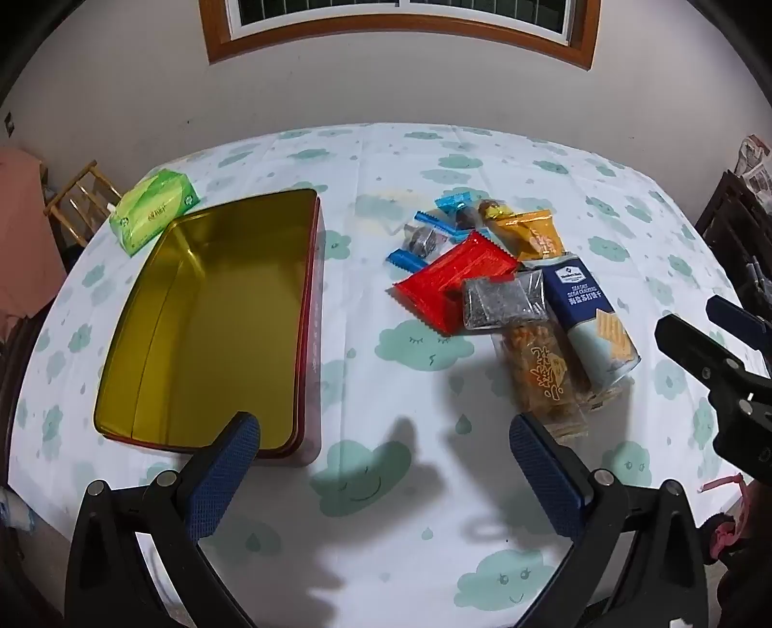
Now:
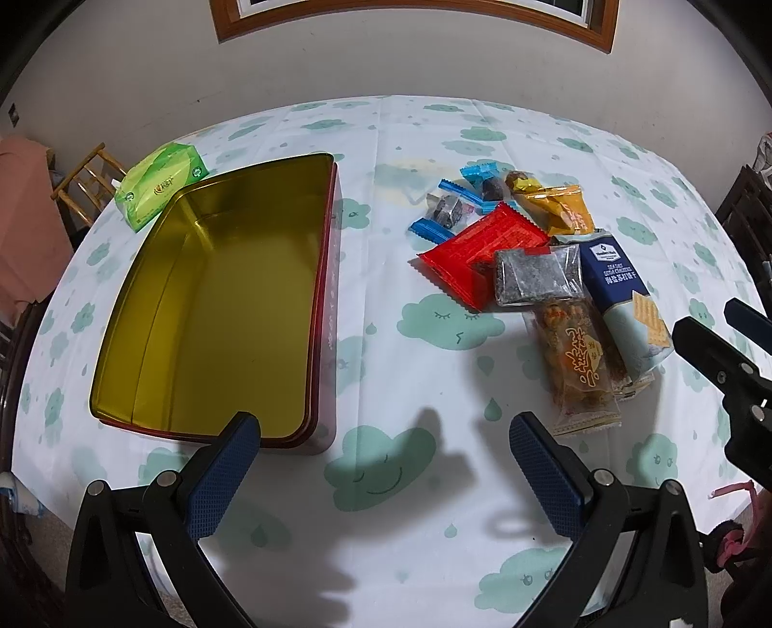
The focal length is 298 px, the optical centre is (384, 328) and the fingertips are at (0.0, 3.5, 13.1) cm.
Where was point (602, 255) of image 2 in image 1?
[567, 277]
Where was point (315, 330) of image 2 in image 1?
[301, 352]
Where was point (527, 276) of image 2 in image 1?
[492, 302]
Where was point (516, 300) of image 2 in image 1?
[483, 324]
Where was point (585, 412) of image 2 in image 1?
[551, 424]
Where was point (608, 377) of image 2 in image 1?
[573, 390]
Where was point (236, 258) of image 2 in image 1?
[227, 285]
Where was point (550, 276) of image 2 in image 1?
[514, 301]
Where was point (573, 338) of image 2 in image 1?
[538, 357]
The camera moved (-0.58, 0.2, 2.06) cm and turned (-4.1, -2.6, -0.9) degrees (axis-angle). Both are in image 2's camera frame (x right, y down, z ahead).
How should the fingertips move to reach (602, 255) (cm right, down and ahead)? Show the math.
In image 1: (567, 277)
Lens distortion: too large to triangulate
Estimated depth ~ 17.4 cm
Right of the camera ~ 16.3 cm
Down from the camera ~ -5.5 cm
From the fingertips = (right, down, depth) - fingertips = (16.3, -5.5, 17.4) - (0.0, 3.5, 13.1) = (16.3, -9.0, 4.3) cm
Is that point where the fingertips would close? no
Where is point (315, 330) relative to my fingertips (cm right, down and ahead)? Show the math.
In image 1: (301, 352)
Lens distortion: small
With the camera's turn undone = (301, 352) rotated by (4.1, 2.6, 0.9) degrees = (315, 329)
Parallax in y = 329 - 330 = -1 px, too small to triangulate
Estimated depth ~ 14.2 cm
Right of the camera = (x - centre x) * depth / focal length = (315 - 384) * 14.2 / 298 = -3.3 cm
Down from the camera = (y - centre y) * depth / focal length = (330 - 328) * 14.2 / 298 = 0.1 cm
From the fingertips = (right, down, depth) - fingertips = (-3.3, 0.1, 14.2) - (0.0, 3.5, 13.1) = (-3.3, -3.4, 1.1) cm
Is that point where the fingertips would close? no
